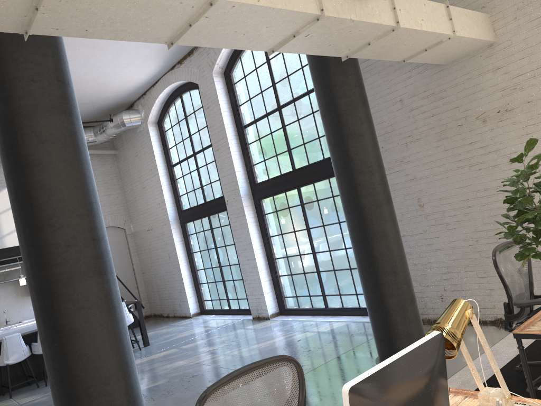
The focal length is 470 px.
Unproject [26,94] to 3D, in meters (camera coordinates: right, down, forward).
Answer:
(-1.50, -0.71, 2.87)

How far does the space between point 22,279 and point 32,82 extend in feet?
22.6

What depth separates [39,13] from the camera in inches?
94.4

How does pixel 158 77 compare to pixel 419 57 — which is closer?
pixel 419 57

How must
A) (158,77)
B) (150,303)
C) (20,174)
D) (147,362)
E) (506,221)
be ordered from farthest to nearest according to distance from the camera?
(150,303) → (158,77) → (147,362) → (506,221) → (20,174)

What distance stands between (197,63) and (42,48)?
21.2 ft

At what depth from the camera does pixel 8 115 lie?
2.87 meters

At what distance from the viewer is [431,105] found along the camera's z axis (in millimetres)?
5544

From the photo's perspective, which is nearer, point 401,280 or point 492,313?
point 401,280

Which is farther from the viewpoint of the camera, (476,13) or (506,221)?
(506,221)

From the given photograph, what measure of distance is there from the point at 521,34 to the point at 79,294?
4.70 m

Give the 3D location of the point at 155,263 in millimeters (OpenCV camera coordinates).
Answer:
(-2956, 1357, 12053)

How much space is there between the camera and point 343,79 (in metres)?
4.82

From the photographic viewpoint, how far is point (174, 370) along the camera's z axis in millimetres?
6645

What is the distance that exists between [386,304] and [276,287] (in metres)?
4.21

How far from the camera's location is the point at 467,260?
5.51 m

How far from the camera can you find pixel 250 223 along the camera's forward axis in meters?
8.77

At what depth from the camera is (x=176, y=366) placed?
683cm

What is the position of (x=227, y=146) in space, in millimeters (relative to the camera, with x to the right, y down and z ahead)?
(-801, -1206, 8820)

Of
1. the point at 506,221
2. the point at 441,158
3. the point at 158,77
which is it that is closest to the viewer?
the point at 506,221

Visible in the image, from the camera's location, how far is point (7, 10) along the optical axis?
2.31 metres

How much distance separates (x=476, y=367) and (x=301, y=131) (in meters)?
4.61

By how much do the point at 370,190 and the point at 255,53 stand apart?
4.52 metres
